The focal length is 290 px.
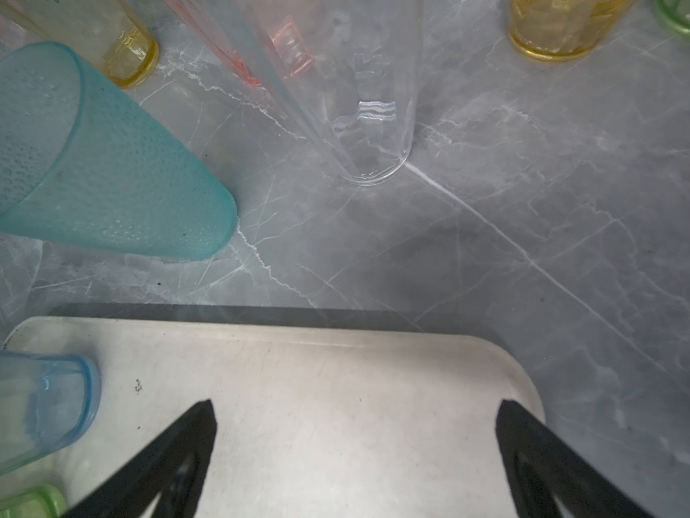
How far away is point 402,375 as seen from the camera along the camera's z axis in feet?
0.547

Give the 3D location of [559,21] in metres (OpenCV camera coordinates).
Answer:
(0.123, -0.128, 0.159)

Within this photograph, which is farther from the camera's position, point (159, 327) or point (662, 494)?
point (159, 327)

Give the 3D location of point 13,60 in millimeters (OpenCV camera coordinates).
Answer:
(-144, -81, 129)

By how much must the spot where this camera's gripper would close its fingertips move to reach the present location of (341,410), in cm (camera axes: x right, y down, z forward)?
(-0.3, 3.5, 7.6)

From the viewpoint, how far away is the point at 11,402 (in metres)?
0.174

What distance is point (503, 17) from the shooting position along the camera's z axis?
7.80 inches

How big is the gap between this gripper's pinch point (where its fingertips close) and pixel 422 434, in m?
0.085

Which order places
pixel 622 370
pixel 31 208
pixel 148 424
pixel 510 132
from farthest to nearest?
1. pixel 148 424
2. pixel 510 132
3. pixel 622 370
4. pixel 31 208

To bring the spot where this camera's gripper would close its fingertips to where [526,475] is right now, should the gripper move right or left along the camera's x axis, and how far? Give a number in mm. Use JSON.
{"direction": "right", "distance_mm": 48}

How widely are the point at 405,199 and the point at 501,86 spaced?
0.315 feet

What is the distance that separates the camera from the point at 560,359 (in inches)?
5.96

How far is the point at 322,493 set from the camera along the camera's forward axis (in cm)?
16.7

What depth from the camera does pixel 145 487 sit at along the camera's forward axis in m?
0.068

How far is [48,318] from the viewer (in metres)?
0.236

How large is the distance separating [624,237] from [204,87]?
32.8 centimetres

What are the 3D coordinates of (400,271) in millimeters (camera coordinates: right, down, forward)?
(36, 7, 183)

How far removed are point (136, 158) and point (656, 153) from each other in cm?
27.4

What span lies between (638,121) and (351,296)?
0.196m

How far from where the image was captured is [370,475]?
162 mm

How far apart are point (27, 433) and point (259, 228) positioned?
0.176 m

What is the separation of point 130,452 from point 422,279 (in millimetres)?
225

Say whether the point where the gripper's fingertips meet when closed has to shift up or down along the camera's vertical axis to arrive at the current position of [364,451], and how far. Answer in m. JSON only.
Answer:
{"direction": "down", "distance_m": 0.053}

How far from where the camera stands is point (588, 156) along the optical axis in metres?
0.167

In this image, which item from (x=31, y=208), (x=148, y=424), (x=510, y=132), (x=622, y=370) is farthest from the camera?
(x=148, y=424)

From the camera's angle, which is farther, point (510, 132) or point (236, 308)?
point (236, 308)

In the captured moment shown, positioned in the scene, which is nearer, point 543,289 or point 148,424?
point 543,289
